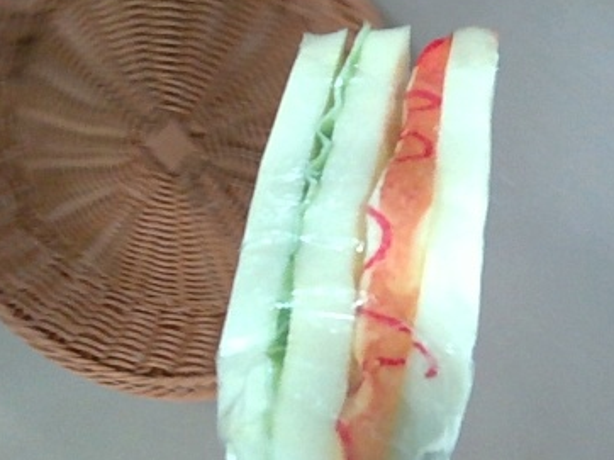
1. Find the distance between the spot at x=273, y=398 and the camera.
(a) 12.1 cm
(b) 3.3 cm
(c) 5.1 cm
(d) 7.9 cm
a
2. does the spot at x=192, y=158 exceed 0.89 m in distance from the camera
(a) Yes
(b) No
b
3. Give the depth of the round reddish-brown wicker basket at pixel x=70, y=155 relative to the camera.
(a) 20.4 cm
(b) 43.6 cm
b
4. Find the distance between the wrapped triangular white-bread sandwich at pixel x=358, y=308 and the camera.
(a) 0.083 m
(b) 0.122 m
b
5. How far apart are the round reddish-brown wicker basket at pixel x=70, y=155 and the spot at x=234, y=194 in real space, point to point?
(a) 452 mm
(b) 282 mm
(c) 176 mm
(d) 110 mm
d
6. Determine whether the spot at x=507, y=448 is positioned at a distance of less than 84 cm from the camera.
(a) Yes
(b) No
a
